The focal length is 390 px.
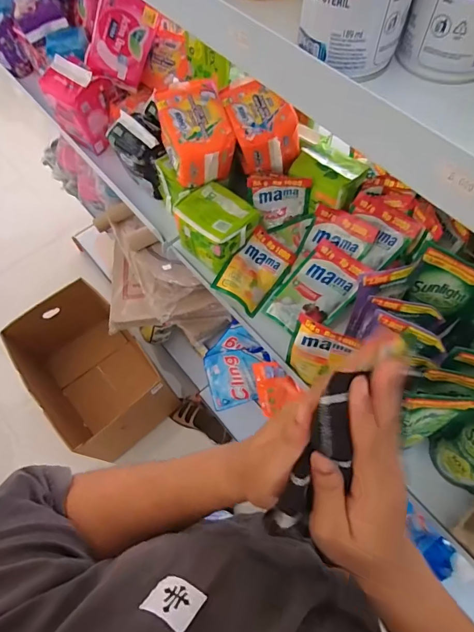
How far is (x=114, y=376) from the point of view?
4.928ft

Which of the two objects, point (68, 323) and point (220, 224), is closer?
point (220, 224)

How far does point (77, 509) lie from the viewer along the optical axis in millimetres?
333

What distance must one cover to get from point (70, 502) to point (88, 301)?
1.156 metres

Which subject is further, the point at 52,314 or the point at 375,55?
the point at 52,314

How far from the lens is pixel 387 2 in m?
0.175

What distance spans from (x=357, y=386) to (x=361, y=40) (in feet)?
0.597

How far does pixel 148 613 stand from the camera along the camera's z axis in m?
0.217

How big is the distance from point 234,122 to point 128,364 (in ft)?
3.783

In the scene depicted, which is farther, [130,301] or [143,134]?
[130,301]

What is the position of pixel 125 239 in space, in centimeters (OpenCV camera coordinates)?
(-27.6, -19.0, 96.5)

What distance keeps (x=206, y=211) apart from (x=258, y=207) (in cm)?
8.5

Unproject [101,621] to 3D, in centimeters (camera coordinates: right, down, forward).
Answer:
(-7.1, 16.0, 20.4)

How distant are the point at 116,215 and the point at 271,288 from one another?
1.998 feet

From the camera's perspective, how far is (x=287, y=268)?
0.600 metres

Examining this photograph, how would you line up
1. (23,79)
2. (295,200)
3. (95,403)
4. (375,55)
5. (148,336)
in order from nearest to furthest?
1. (375,55)
2. (295,200)
3. (23,79)
4. (148,336)
5. (95,403)

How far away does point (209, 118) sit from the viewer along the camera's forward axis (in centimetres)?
52.7

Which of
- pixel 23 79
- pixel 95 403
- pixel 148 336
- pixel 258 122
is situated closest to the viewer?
pixel 258 122

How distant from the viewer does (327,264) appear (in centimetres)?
57.2

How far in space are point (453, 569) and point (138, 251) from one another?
35.04 inches

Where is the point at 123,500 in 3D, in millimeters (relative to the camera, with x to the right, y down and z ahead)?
(-95, 155, 329)

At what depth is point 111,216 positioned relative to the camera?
40.54 inches

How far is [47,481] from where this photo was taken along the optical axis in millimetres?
354
